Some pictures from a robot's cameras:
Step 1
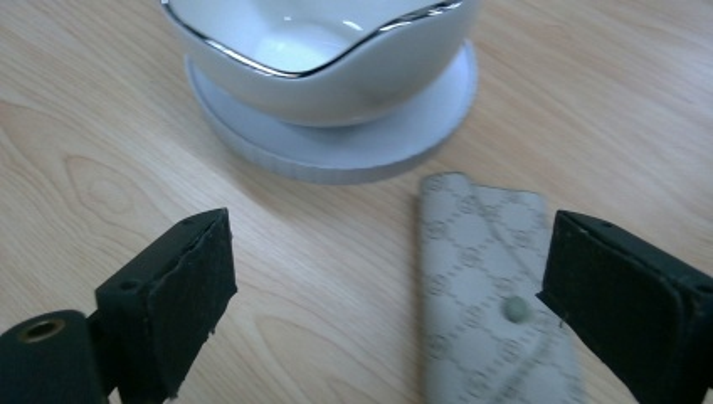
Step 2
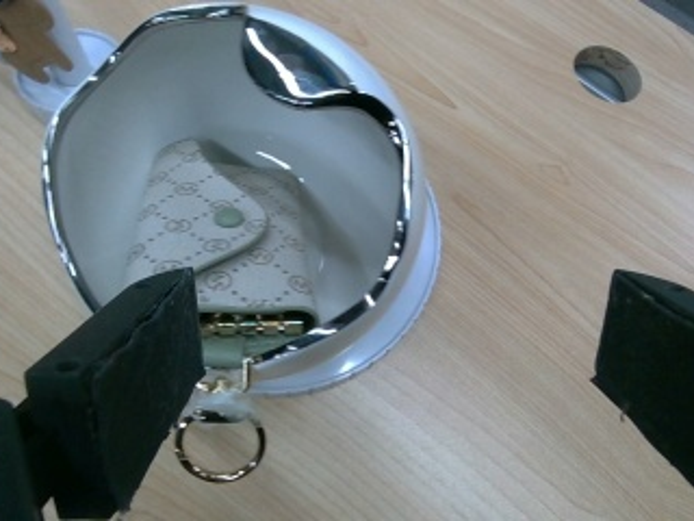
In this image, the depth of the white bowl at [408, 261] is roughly 15.7 centimeters.
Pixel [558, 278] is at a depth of 26.0 centimeters.
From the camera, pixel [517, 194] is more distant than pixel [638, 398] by 19.6 centimeters.
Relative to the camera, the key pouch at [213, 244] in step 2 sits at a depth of 16.0 centimeters.
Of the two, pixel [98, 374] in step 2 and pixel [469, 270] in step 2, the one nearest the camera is pixel [98, 374] in step 2.
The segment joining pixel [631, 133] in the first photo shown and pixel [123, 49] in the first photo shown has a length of 31.6 centimeters.
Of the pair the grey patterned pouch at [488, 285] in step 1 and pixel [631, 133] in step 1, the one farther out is pixel [631, 133] in step 1.
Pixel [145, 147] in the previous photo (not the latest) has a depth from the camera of 18.7 centimeters.
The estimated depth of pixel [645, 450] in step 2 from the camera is 23.1 centimeters.
